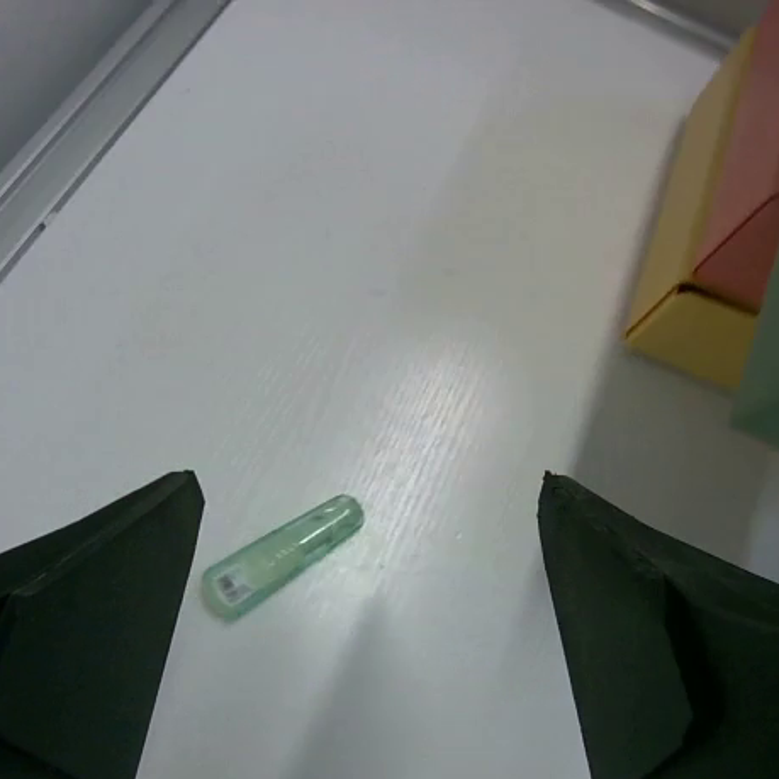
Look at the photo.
Tell me if the mint green marker near column 280, row 555 is wider than 2 in. True or false?
Answer: false
What distance is the red-orange tray near column 774, row 145 from the camera at? Round it.
Answer: about 11 in
For this image, determine the depth of the yellow tray near column 688, row 309. Round it.
Answer: about 14 in
What is the depth value of the mint green marker near column 280, row 555? Round it.
Answer: about 13 in
Let me know the depth of the metal strip near column 5, row 221. Round it.
Answer: about 15 in
